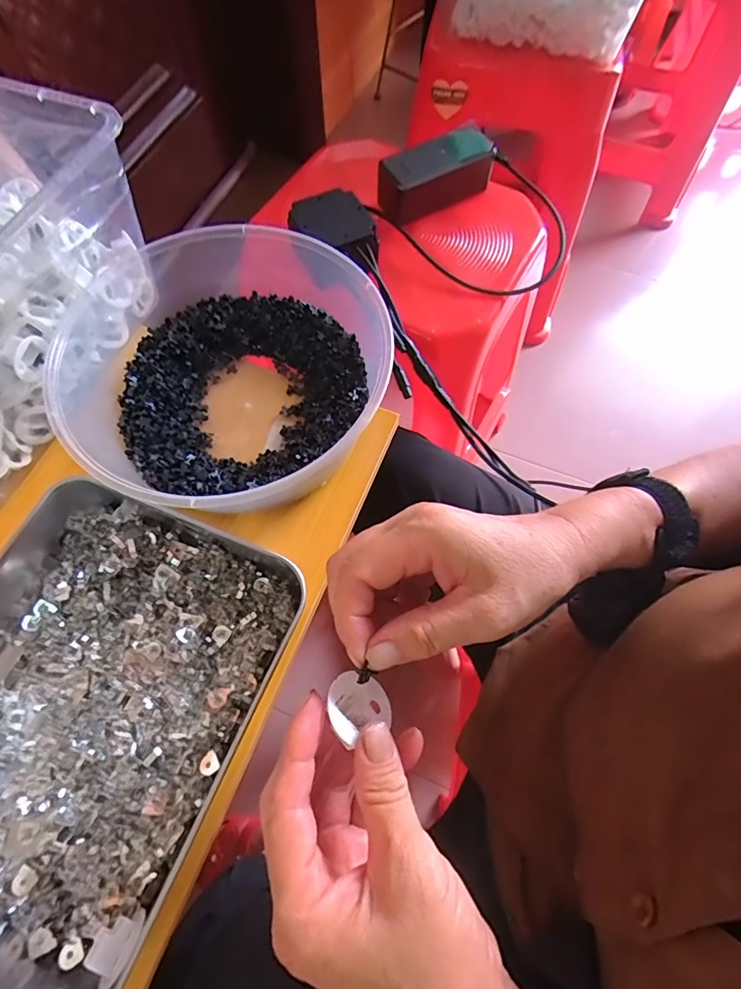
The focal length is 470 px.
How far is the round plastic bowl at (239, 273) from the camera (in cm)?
36.7
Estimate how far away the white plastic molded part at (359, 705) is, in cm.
21.5
